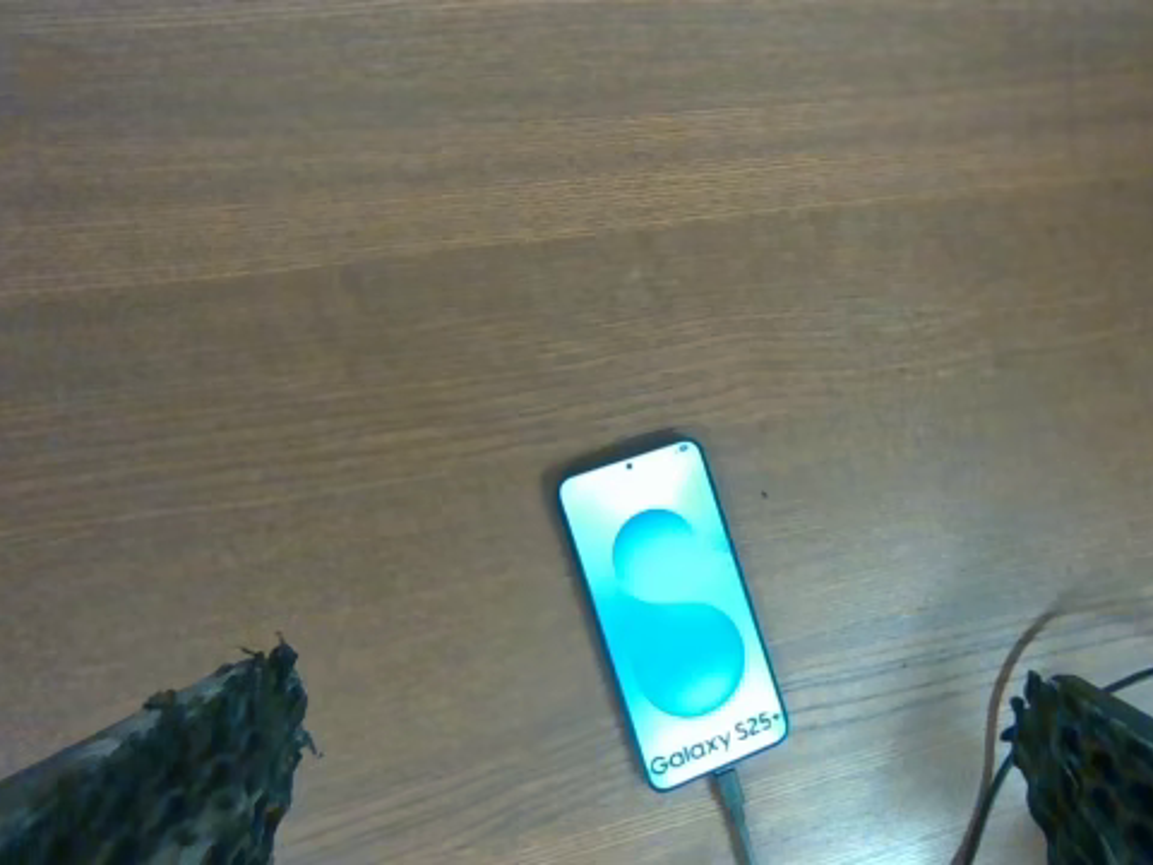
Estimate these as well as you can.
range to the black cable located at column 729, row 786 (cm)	38.3
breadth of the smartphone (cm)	7.1
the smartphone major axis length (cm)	15.9
